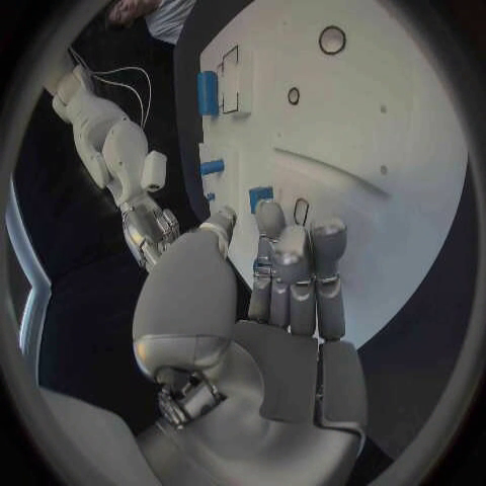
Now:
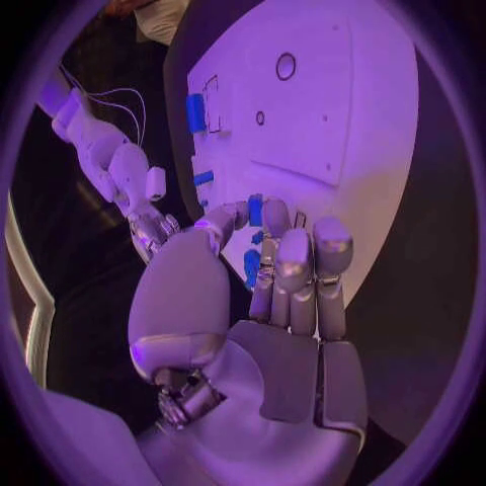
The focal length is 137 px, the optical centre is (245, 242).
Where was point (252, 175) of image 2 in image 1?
[275, 167]
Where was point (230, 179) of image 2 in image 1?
[245, 170]
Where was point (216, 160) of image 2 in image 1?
[228, 147]
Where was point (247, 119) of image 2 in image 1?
[275, 98]
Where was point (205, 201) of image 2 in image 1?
[211, 195]
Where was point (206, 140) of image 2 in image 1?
[217, 123]
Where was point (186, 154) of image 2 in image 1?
[194, 141]
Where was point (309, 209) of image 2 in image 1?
[350, 218]
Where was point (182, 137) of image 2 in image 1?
[190, 122]
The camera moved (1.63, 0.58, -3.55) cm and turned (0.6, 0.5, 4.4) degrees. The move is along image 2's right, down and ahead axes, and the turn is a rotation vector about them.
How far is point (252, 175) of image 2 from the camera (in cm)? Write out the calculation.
Same point in image 1: (275, 167)
Lens distortion: too large to triangulate
Depth: about 16.9 cm
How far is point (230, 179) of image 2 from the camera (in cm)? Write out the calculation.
Same point in image 1: (245, 170)
Lens distortion: too large to triangulate
Depth: about 21.2 cm
